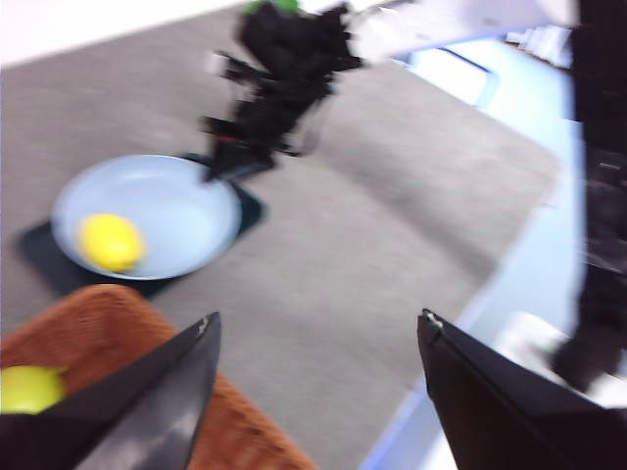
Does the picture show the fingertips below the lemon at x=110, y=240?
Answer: yes
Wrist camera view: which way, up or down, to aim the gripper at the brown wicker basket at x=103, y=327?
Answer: down
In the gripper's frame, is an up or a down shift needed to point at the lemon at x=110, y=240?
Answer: down
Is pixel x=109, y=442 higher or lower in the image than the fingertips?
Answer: lower
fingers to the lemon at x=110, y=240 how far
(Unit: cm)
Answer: 42.7
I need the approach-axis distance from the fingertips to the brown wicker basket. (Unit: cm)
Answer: 27.2
